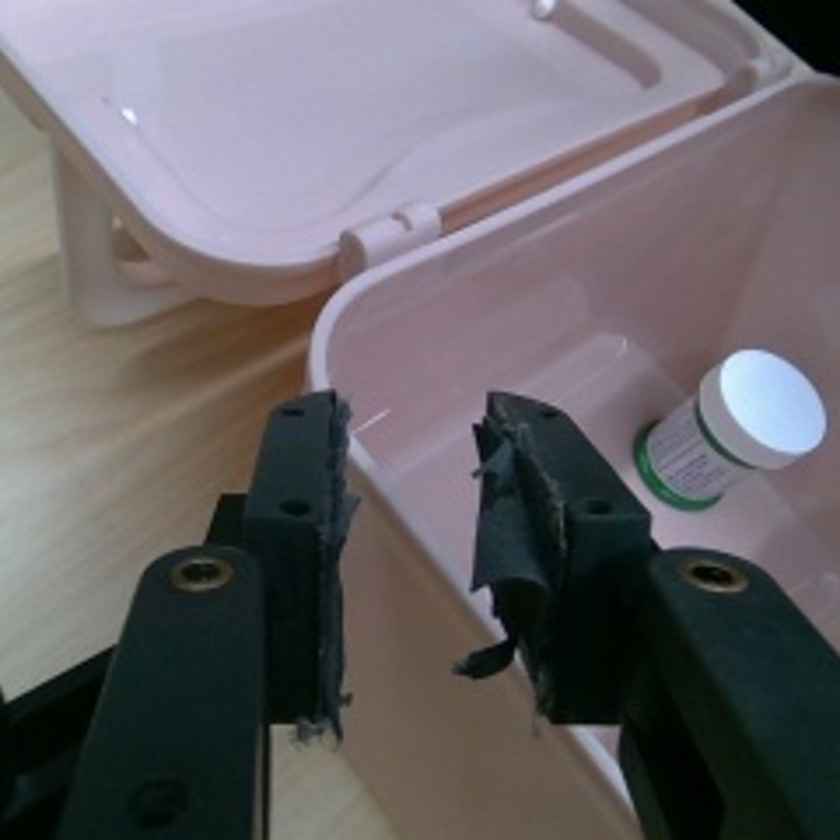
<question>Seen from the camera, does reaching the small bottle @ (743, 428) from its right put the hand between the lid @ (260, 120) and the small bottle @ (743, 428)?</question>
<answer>no</answer>
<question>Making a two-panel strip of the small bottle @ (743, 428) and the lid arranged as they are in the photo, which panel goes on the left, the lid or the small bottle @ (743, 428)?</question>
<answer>the lid</answer>
